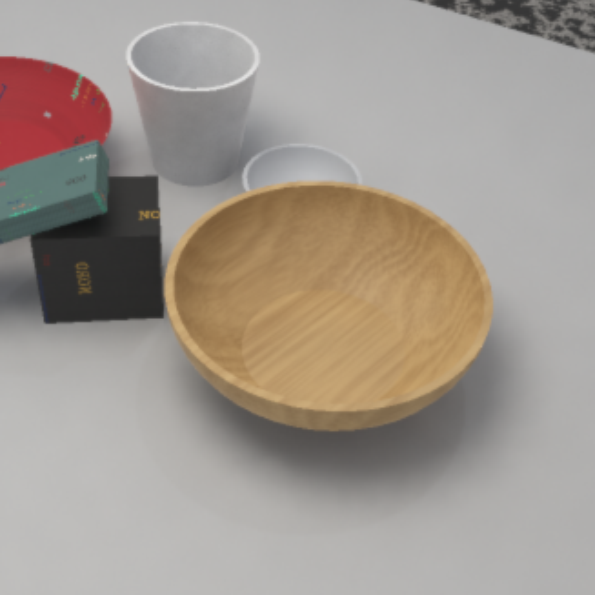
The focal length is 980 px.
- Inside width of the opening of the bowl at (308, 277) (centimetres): 17 centimeters
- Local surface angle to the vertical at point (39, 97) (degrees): 48 deg
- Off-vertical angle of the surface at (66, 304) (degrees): 0 deg
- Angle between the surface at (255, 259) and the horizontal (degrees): 47 deg
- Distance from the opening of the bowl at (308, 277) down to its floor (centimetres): 5 centimeters
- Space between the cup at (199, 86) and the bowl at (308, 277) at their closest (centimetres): 7 centimeters
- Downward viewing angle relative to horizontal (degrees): 45 deg
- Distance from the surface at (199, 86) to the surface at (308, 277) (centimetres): 18 centimeters
